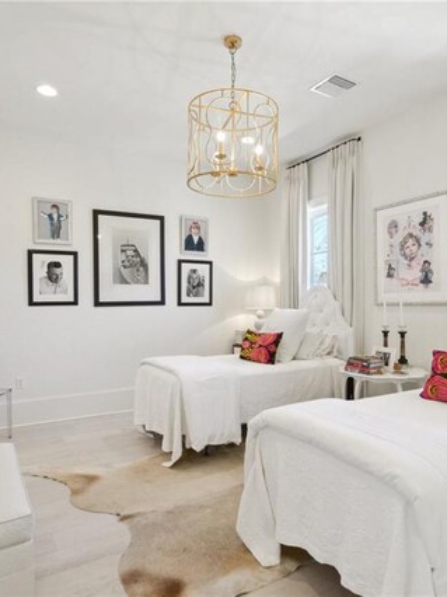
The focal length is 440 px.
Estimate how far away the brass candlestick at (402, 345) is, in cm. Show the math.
Edge pixels: (402, 325), (401, 369)
Physical size ≈ 34.5 cm
Size in pixels = √((402 − 401)² + (369 − 325)²) = 44 px
Depth = focal length × physical size ÷ size in pixels = 440 × 34.5 ÷ 44 = 345.0 cm
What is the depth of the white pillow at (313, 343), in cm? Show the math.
Edge pixels: (298, 348), (335, 347)
Physical size ≈ 34.3 cm
Size in pixels = √((335 − 298)² + (348 − 347)²) = 37 px
Depth = focal length × physical size ÷ size in pixels = 440 × 34.3 ÷ 37 = 407.9 cm
